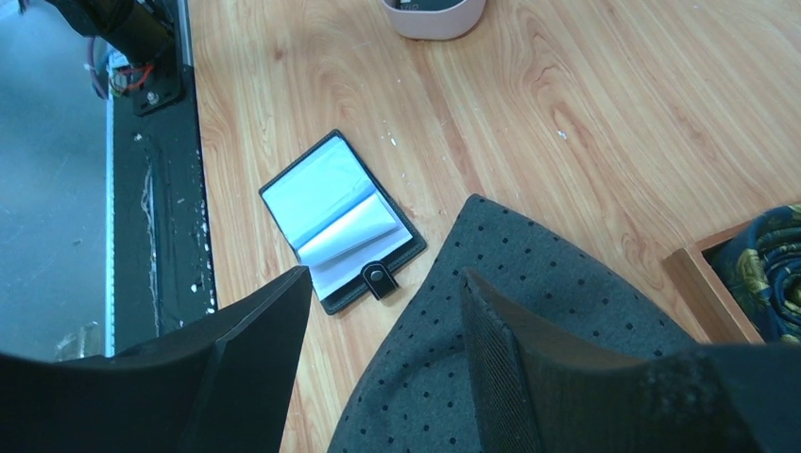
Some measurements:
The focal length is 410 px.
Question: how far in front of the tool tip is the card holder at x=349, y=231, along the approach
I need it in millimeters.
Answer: 147

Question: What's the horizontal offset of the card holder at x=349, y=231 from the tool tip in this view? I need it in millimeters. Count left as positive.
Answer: 37

